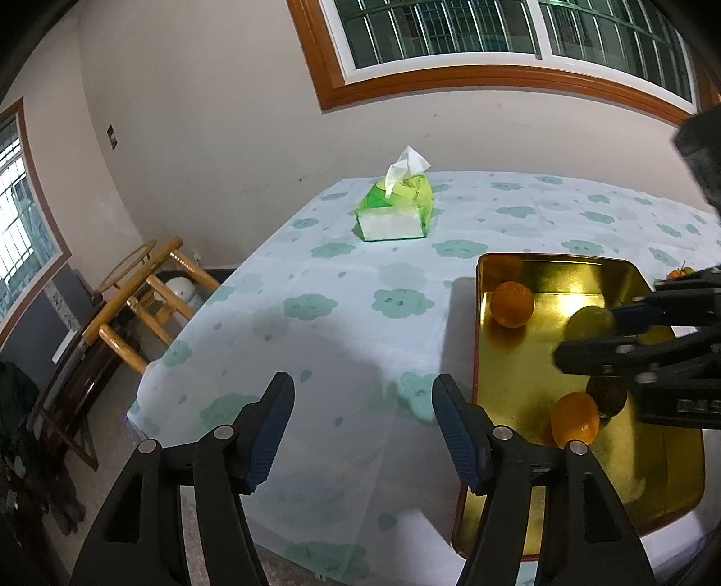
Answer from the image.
Prompt: Between pixel x=419, y=491 and pixel x=420, y=161, which is at greater depth?
Response: Pixel x=420, y=161 is further away.

Prompt: Based on this photo, what's the distance between pixel x=502, y=461 and pixel x=420, y=161 (cm)? A rough figure will do.
Response: About 44 cm apart.

Prompt: Roughly how far is pixel x=166, y=342 from pixel x=162, y=413 in the actual scene (cm)? A rough figure will do.
Response: Best guess: 44 cm.

Prompt: does the camera sit more than 11 cm from pixel x=162, y=413
Response: Yes

Prompt: Give me the depth of pixel x=166, y=342. [cm] A rough figure will do.
Response: Its depth is about 58 cm.

Prompt: Determine whether pixel x=502, y=461 is positioned farther from the camera than pixel x=181, y=215.
Response: No

